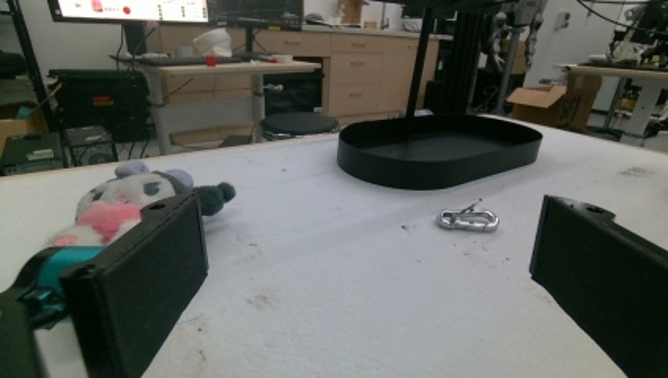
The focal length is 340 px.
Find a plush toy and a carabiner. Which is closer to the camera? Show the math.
Plush toy: pixel (129, 196), depth ≈ 18.2 cm
Carabiner: pixel (470, 219), depth ≈ 27.6 cm
Compare the depths: 18.2 < 27.6
Answer: plush toy
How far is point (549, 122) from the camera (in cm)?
209.6
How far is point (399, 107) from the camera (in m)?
3.409
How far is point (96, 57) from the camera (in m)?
2.480
